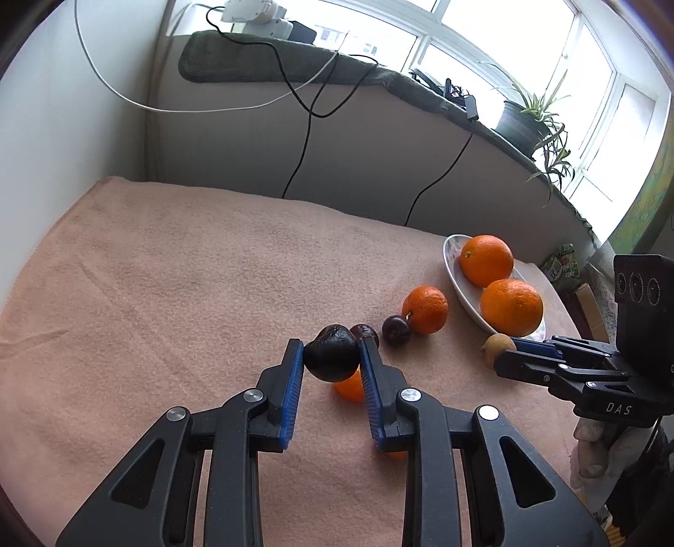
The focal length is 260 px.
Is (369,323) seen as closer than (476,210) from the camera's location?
Yes

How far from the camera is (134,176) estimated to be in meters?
0.305

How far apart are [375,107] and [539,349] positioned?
383 mm

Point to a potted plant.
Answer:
(534, 118)

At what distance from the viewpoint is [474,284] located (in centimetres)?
28.7

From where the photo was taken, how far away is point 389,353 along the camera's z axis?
19.2 centimetres

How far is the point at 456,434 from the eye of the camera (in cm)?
6.3

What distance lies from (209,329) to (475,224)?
59.8 centimetres

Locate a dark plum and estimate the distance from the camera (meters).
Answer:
(331, 353), 0.113 meters

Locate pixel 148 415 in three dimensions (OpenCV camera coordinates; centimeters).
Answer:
(-10.3, 7.6, 10.3)

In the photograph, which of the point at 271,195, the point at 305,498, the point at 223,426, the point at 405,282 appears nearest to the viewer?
the point at 223,426

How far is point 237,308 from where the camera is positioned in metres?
0.176

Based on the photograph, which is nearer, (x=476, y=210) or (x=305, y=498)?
(x=305, y=498)

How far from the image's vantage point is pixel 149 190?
225 millimetres

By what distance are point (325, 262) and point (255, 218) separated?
85 millimetres

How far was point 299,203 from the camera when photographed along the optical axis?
292 mm

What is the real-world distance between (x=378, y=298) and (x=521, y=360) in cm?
13.3

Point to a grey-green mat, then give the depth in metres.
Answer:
[295, 59], 0.264 metres

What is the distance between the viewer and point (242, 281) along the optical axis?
19.3 centimetres

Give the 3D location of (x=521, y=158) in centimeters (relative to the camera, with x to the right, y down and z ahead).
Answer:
(42.3, -27.1, 41.8)
